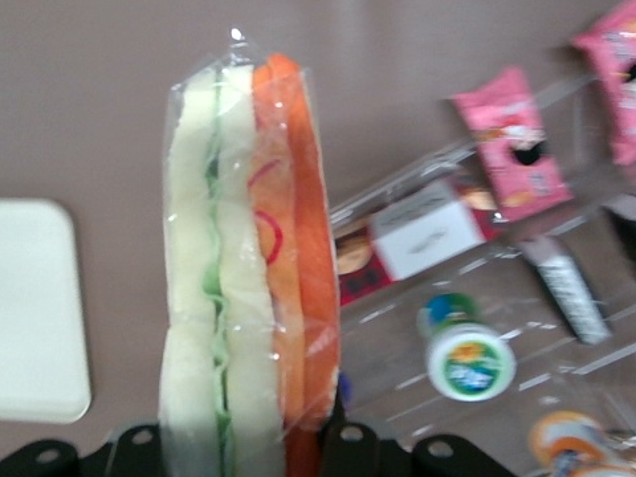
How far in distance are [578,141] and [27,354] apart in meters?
0.639

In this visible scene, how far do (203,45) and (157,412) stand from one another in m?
0.418

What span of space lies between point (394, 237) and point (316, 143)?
0.900 feet

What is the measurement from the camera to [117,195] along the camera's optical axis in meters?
0.535

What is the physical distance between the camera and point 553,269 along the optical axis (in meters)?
0.376

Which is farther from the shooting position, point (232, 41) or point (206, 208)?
point (232, 41)

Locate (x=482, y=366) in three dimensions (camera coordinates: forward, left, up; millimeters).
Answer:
(371, -116, -90)

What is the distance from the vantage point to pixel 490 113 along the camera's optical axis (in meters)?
0.425

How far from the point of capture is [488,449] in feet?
1.905

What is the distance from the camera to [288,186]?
13.8 cm

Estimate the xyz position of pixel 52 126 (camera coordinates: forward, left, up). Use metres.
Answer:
(0.521, 0.282, 0.119)

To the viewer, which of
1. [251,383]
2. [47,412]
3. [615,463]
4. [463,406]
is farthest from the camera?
[47,412]

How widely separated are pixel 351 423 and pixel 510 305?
443 millimetres

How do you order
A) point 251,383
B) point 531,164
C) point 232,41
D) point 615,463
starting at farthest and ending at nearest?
point 232,41, point 531,164, point 615,463, point 251,383

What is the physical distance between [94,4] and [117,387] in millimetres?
423

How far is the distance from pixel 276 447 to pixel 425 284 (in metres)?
0.411

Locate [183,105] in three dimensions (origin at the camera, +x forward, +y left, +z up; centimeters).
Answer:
(14.7, 4.0, 3.9)

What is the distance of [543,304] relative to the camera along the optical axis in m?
0.519

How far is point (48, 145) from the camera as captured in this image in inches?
20.74

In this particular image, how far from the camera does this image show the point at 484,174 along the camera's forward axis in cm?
48.1

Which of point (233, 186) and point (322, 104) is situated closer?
point (233, 186)

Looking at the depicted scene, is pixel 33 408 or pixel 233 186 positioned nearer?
pixel 233 186

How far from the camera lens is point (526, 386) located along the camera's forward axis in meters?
0.557
